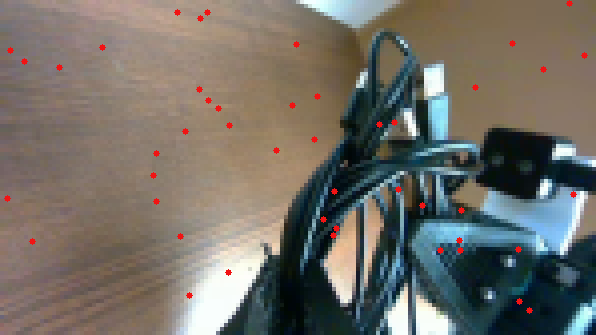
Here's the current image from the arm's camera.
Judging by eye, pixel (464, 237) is 0.15 m from the camera.
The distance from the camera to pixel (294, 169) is 0.48 m.
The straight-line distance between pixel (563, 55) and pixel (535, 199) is 0.70 m.
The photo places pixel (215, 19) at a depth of 0.44 m.
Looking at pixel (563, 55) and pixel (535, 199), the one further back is pixel (563, 55).
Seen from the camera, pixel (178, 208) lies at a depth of 0.31 m.
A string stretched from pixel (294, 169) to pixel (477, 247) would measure 0.34 m.
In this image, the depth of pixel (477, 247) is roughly 0.15 m.
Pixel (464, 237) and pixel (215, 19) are 0.43 m apart.
